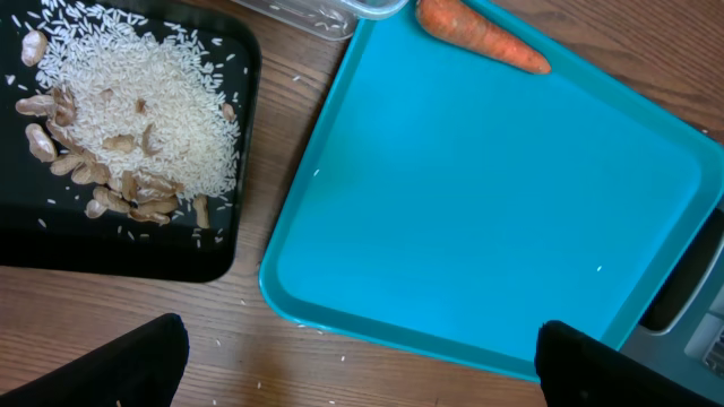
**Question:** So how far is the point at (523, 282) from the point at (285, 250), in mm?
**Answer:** It's about 242 millimeters.

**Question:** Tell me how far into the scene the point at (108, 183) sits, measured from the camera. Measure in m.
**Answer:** That's 0.27 meters.

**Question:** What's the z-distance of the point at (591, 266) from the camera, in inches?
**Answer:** Maybe 15 inches.

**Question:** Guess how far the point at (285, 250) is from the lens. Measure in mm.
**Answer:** The point at (285, 250) sits about 316 millimeters away.

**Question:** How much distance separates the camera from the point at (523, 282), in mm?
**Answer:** Roughly 377 millimeters.

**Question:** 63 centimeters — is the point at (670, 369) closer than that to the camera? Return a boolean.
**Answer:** True

